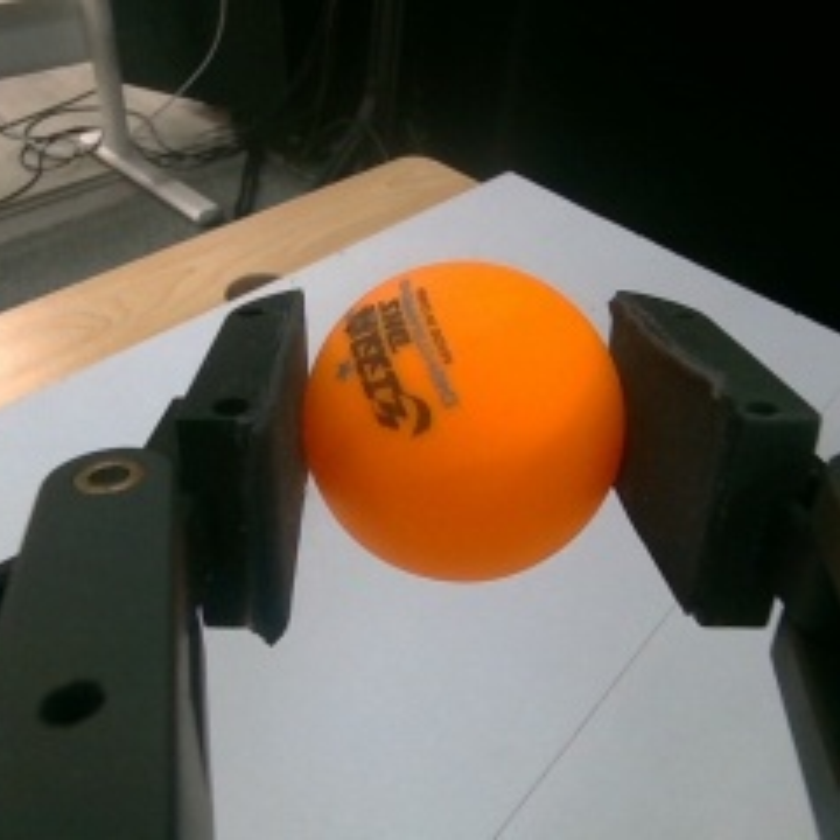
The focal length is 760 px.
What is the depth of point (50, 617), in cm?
5.9
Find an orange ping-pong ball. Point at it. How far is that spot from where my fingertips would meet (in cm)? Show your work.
Where the fingertips would meet: pixel (442, 387), depth ≈ 10.8 cm
Orange ping-pong ball: pixel (463, 421), depth ≈ 9.1 cm
Forward = object depth - fingertip depth = 9.1 - 10.8 = -1.7 cm
Right of the fingertips ≈ 0.2 cm
Down from the fingertips ≈ 0.5 cm
Straight-line distance = √(forward² + right² + down²) = √((-1.7)² + 0.2² + 0.5²) = 1.8 cm
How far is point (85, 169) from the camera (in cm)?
195.8
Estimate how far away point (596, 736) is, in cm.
28.8
